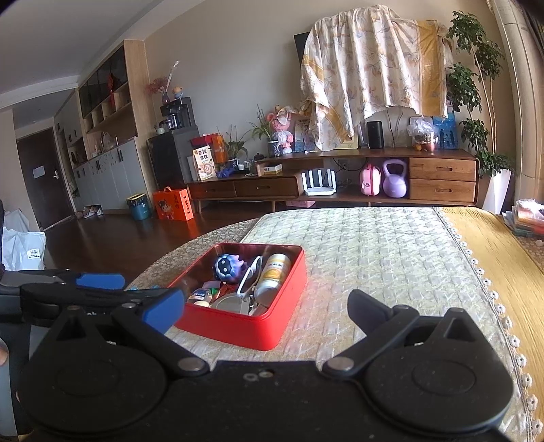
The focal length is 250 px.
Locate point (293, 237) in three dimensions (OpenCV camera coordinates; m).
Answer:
(0.062, 0.013, 0.603)

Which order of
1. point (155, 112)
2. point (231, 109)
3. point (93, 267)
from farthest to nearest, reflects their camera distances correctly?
point (155, 112) > point (231, 109) > point (93, 267)

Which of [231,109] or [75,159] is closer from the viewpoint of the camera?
[231,109]

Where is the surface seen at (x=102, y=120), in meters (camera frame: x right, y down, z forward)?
(-2.338, -1.584, 2.801)

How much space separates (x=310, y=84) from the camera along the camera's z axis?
1.622 metres

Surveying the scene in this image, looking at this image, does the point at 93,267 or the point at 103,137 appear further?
the point at 103,137

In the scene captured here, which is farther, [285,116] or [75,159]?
[75,159]

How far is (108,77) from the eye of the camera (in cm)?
238.4

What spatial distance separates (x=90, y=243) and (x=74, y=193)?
8.766ft

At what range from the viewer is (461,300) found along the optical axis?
11.59 inches

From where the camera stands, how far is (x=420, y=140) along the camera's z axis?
143.8 centimetres

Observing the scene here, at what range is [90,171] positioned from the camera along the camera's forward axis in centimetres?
337.2

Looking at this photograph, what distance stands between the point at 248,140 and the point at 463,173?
1.841 metres

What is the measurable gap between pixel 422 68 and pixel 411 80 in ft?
0.465

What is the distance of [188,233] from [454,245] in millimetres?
1993

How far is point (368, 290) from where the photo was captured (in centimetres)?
37.9

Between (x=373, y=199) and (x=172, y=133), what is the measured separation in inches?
74.91

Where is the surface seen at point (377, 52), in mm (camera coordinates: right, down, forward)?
(788, -1274, 1337)

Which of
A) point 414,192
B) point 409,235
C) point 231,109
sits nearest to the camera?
point 409,235

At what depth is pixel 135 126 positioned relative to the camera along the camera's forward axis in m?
2.599

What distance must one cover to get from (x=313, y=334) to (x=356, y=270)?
168mm

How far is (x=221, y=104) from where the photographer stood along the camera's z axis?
7.286ft

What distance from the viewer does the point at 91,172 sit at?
3370 millimetres
